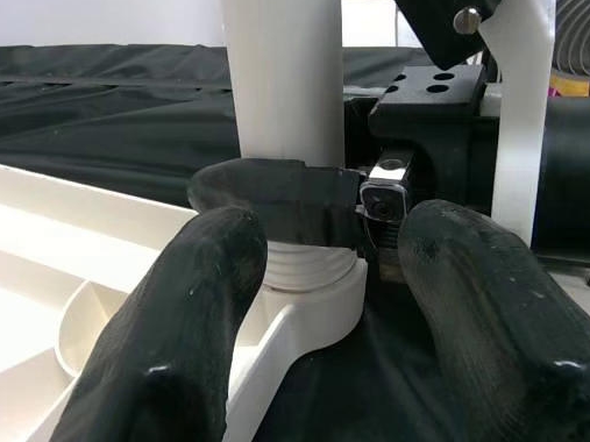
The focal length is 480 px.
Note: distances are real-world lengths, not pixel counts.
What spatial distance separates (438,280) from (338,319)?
108 millimetres

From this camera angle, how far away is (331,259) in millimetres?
170

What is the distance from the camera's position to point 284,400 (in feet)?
0.557

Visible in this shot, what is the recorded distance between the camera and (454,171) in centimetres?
12.1

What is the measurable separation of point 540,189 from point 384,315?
0.328 feet

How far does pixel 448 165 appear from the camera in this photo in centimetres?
12.1

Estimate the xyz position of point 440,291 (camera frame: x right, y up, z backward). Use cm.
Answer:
(2.4, -1.2, -7.8)

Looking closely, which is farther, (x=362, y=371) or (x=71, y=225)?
(x=71, y=225)

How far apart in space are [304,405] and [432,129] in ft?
0.351

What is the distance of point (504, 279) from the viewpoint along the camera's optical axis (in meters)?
0.065

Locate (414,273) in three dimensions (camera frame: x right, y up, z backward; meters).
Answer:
(0.023, -0.010, -0.091)

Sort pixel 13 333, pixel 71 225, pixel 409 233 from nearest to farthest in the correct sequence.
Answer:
pixel 409 233, pixel 13 333, pixel 71 225

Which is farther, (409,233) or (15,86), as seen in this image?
(15,86)

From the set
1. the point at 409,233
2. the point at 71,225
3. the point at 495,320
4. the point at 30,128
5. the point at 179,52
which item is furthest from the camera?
the point at 179,52

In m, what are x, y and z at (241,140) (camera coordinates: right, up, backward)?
(-0.019, 0.028, -0.159)

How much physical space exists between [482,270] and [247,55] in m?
0.100

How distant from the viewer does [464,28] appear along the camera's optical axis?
94 millimetres

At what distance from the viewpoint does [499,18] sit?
0.093 metres

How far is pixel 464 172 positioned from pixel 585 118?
1.26 inches

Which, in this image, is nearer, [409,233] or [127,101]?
[409,233]

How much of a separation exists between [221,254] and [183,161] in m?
0.250

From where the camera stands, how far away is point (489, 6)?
0.297ft

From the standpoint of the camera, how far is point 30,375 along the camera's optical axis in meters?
0.171
